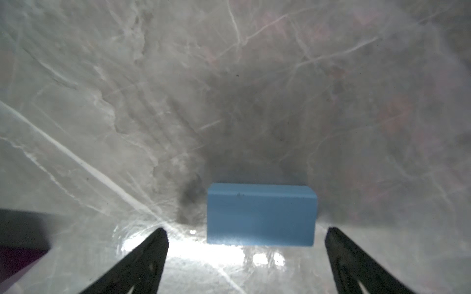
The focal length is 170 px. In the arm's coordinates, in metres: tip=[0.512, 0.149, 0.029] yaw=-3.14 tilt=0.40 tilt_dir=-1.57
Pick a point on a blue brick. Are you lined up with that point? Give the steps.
Blue brick: at (261, 216)
Where the gripper would land: (239, 239)
Offset right in the image ≈ 0.011 m
Offset up in the image ≈ 0.015 m
Image right, in the arm's axes = (cos(yaw), sin(yaw)) = (cos(-3.14), sin(-3.14)) = (-1.000, -0.002)
Image up, in the arm's axes = (-sin(yaw), cos(yaw)) = (0.002, -1.000)
Move = offset right * image right + offset up * image up = 0.011 * (-1.000, -0.002) + 0.015 * (0.002, -1.000) = (-0.011, -0.015) m
Target = tip + move = (0.512, 0.149) + (-0.011, -0.015) = (0.501, 0.134) m
Distance to move = sqrt((-0.011)^2 + (-0.015)^2) = 0.019 m
Lined up (within 0.02 m)? 0.019 < 0.02, so yes
